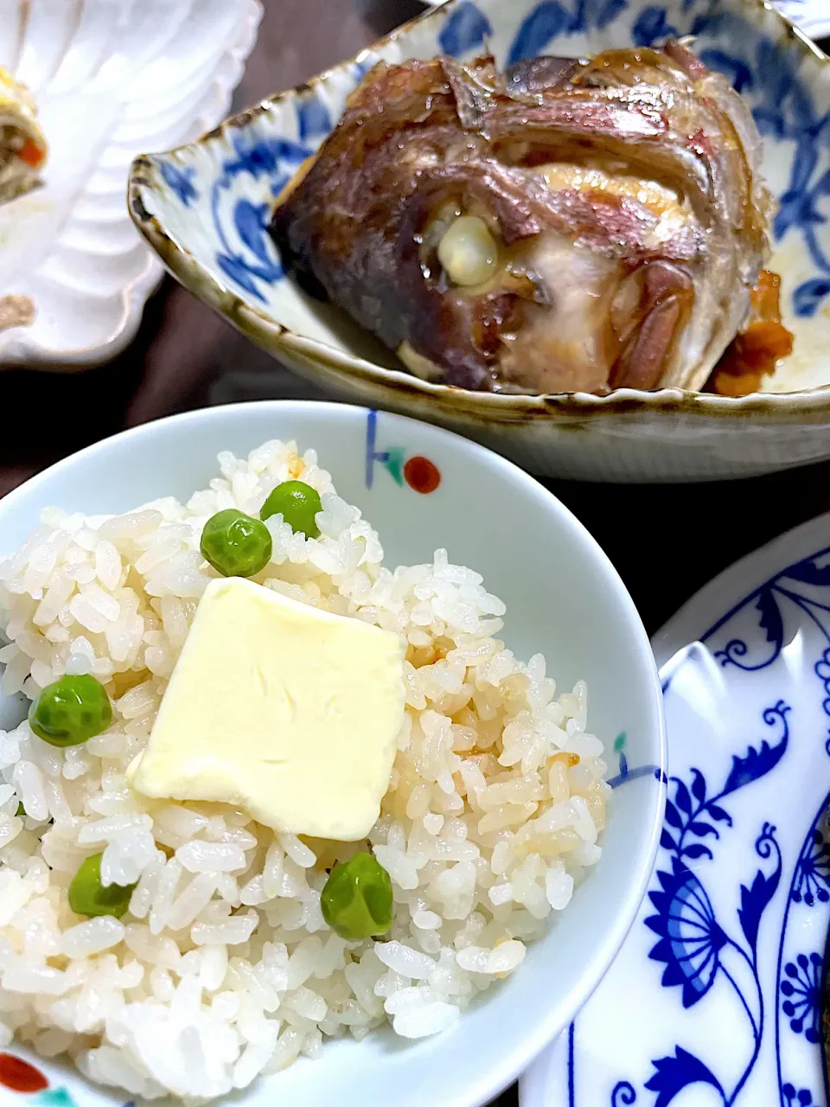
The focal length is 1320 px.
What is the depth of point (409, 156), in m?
0.186
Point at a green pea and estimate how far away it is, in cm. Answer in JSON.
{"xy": [358, 898], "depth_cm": 13.6}
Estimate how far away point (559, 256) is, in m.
0.176
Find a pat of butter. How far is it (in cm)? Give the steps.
Pixel: (279, 713)
Opposite edges: (166, 691), (396, 738)
Span in pixels = sqrt((396 - 166)^2 + (738 - 691)^2) = 235 px
True span: about 2.5 cm
Depth = focal length * true span / span in pixels = 1320 * 2.5 / 235 = 14.0 cm
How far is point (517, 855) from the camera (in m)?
0.143
